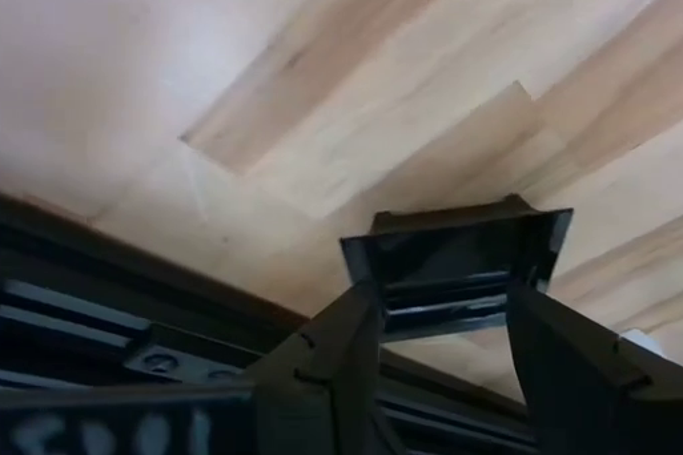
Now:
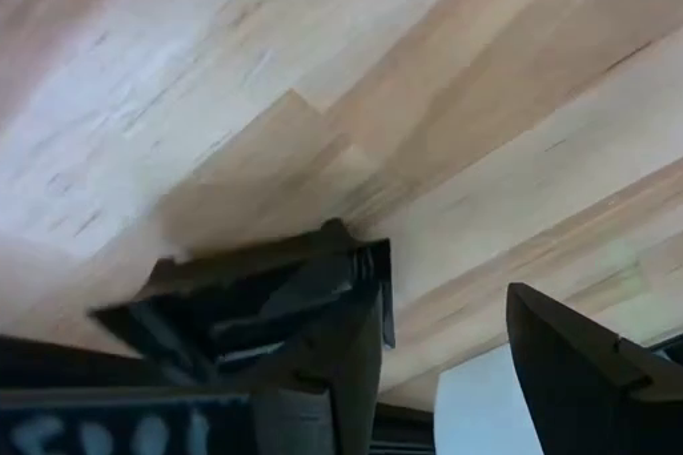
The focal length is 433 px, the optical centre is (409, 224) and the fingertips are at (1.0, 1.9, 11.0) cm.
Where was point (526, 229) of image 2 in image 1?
[667, 212]
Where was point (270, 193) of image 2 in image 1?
[473, 168]
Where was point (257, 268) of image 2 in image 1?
[454, 224]
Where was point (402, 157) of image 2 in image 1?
[582, 139]
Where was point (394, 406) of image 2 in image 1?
[502, 396]
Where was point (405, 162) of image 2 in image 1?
[583, 144]
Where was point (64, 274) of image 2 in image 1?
[298, 233]
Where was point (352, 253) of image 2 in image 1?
[532, 220]
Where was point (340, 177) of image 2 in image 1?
[529, 156]
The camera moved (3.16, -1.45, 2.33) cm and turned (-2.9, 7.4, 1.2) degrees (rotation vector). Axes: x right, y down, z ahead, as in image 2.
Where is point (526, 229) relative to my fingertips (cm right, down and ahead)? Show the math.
In image 1: (667, 212)
Lens distortion: small
With the camera's turn undone = (667, 212) rotated by (2.9, -7.4, -1.2) degrees = (596, 187)
Disparity in x = 596 - 526 = 70 px
Pixels from centre = 596 - 409 = 187 px
Depth = (focal length · move right - pixels from centre · move ahead) / disparity = (433 · 3.16 - 187 · 2.33) / 70 = (1368.28 - 435.71) / 70 = 932.57 / 70 = 13.3 cm
Right of the camera = (x - centre x) · depth / focal length = (526 - 409) · 13.3 / 433 = 3.6 cm
Down from the camera = (y - centre y) · depth / focal length = (229 - 224) · 13.3 / 433 = 0.2 cm
From the fingertips = (right, down, depth) - fingertips = (3.6, 0.2, 13.3) - (1.0, 1.9, 11.0) = (2.6, -1.7, 2.3) cm
Between the fingers? no
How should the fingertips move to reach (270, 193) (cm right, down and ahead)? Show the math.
In image 1: (473, 168)
Lens distortion: small
With the camera's turn undone = (473, 168) rotated by (2.9, -7.4, -1.2) degrees = (415, 145)
Disparity in x = 415 - 270 = 145 px
Pixels from centre = 415 - 409 = 6 px
Depth = (focal length · move right - pixels from centre · move ahead) / disparity = (433 · 3.16 - 6 · 2.33) / 145 = (1368.28 - 13.98) / 145 = 1354.3 / 145 = 9.3 cm
Right of the camera = (x - centre x) · depth / focal length = (270 - 409) · 9.3 / 433 = -3.0 cm
Down from the camera = (y - centre y) · depth / focal length = (193 - 224) · 9.3 / 433 = -0.7 cm
From the fingertips = (right, down, depth) - fingertips = (-3.0, -0.7, 9.3) - (1.0, 1.9, 11.0) = (-4.0, -2.6, -1.7) cm
Between the fingers? no
